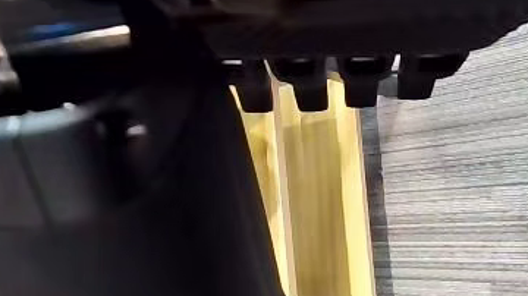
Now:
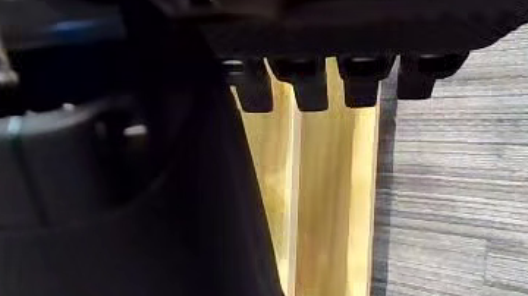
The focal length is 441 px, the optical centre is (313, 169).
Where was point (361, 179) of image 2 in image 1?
[356, 236]
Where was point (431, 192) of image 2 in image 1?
[428, 240]
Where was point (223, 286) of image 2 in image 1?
on the gripper
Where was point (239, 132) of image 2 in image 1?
on the gripper
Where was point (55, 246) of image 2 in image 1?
on the gripper
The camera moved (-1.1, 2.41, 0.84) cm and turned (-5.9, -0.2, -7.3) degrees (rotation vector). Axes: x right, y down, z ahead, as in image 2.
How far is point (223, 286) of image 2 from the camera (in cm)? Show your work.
Match in image 1: it moves with the camera, so can't triangulate
Depth by eye ≈ 5.5 cm
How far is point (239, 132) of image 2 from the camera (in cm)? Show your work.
Match in image 1: it moves with the camera, so can't triangulate
Depth by eye ≈ 6.4 cm
